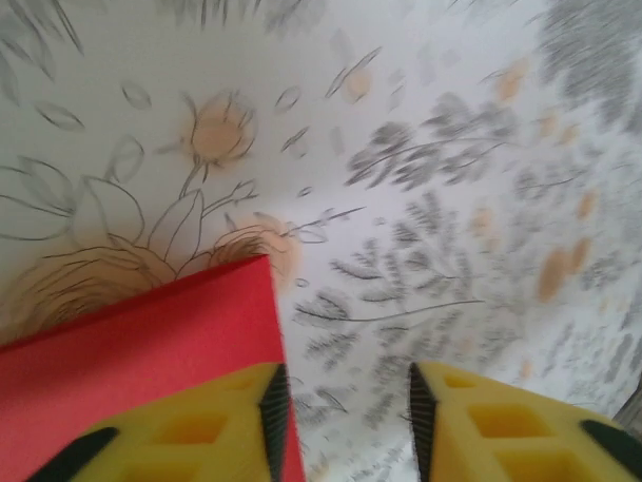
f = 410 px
the red paper at (x=205, y=326) lateral side ... left
the red paper at (x=205, y=326) camera depth ... 4 inches
